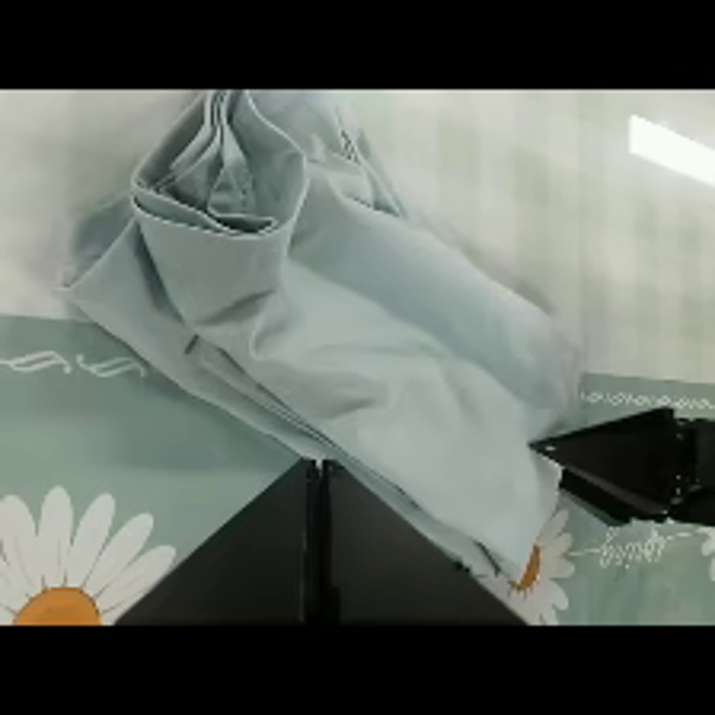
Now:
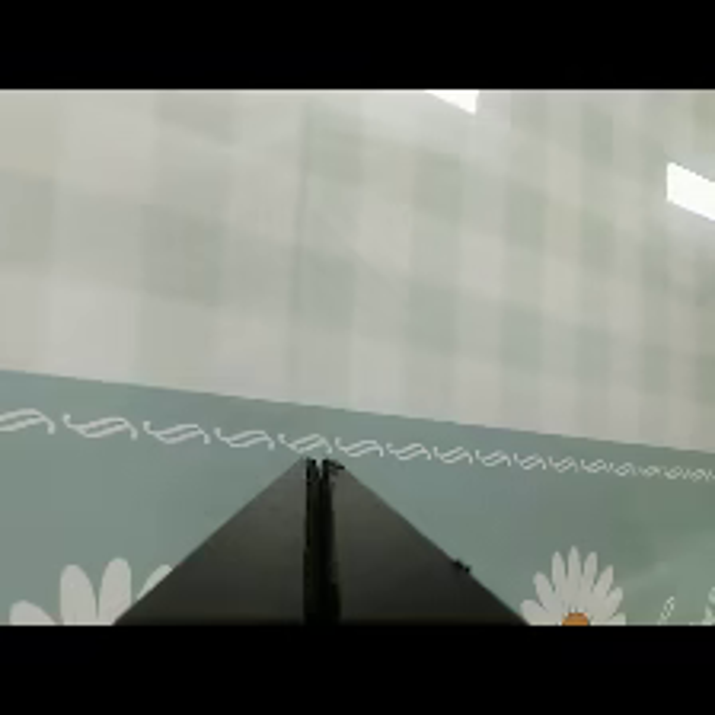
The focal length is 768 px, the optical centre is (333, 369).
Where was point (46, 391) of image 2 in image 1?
out of view
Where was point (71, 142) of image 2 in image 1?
out of view
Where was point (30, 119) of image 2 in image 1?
out of view
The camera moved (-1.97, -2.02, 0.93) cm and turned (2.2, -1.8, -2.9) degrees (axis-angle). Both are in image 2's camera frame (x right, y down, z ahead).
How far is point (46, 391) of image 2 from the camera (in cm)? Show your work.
In image 1: out of view, so can't triangulate
Depth by eye ≈ 30.1 cm
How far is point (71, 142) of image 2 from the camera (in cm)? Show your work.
In image 1: out of view, so can't triangulate
Depth by eye ≈ 31.4 cm
